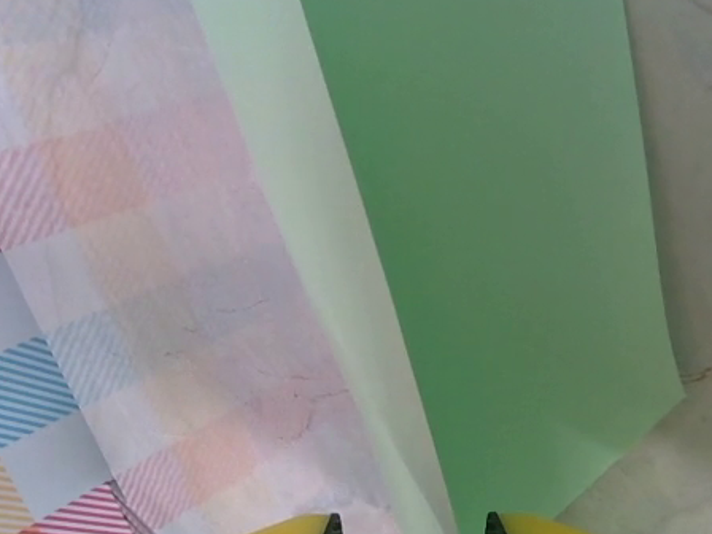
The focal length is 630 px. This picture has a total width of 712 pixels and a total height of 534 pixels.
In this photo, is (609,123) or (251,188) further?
(251,188)

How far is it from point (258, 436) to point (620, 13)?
0.207 meters

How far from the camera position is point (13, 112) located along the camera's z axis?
33.2cm

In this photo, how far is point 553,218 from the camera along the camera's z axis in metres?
0.082

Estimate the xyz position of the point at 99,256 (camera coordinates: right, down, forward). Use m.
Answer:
(-0.126, -0.005, 0.317)

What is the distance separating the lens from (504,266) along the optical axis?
0.273ft

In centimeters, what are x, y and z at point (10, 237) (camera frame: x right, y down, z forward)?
(-26.3, -2.2, 49.8)

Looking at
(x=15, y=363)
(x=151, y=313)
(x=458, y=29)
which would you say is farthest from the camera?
(x=15, y=363)

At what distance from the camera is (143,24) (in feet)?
0.594

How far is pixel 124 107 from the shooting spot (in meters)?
0.216

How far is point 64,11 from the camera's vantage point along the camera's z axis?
0.223 meters

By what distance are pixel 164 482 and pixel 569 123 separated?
0.420 metres

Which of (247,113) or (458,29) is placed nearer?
(458,29)

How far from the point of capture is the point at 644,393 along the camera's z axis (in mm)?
91

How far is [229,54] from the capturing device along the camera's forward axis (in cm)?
15.2

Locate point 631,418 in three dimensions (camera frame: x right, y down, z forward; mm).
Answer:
(43, 23, 92)

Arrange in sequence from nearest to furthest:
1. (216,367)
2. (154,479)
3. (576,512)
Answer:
(576,512) < (216,367) < (154,479)

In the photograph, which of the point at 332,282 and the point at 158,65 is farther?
the point at 158,65

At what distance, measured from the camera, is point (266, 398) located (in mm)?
222

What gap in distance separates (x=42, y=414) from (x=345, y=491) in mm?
533

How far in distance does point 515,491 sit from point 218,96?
0.121m

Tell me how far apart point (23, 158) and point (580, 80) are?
35.0 centimetres

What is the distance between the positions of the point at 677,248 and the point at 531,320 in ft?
0.073
